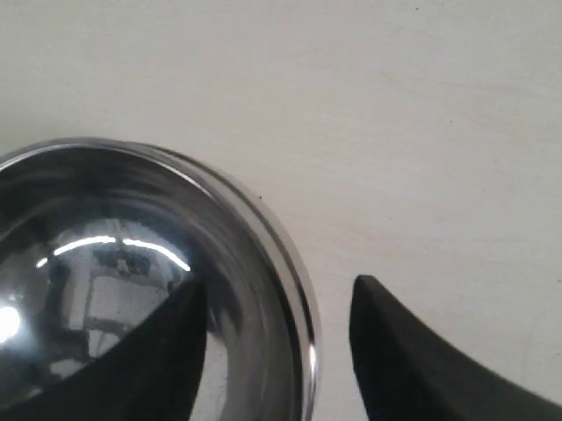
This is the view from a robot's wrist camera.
Input: Quick one: depth of the spot at pixel [453, 208]?
1) 181 mm 2) 271 mm 3) 405 mm
Output: 1)
Input: How far is the spot at pixel [267, 202] from me, looking through this camera?
1) 437 mm 2) 199 mm
Output: 2)
Input: What is the distance between the camera and the spot at pixel [422, 104]?
1) 186 mm 2) 305 mm 3) 499 mm
Output: 1)
Input: depth from camera for the spot at pixel [101, 404]
1) 62 mm 2) 36 mm
Output: 1)
Input: How far is the spot at pixel [310, 283] from the spot at pixel [267, 202]?
1) 42 mm 2) 12 mm 3) 77 mm 4) 22 mm
Output: 1)
